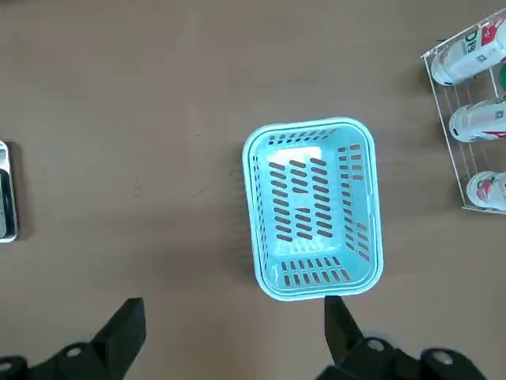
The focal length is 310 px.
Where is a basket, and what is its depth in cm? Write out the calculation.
Location: (312, 127)
Edges: (249, 216), (379, 202)
Span in the image = √((379 - 249)² + (216 - 202)²) = 131 px
Actual span ≈ 19.8 cm
Distance from the camera = focal length × actual span / span in the image = 310 × 19.8 / 131 = 46.9 cm
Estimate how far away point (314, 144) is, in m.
0.60
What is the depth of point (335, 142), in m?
0.57
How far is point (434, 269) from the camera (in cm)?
62.6
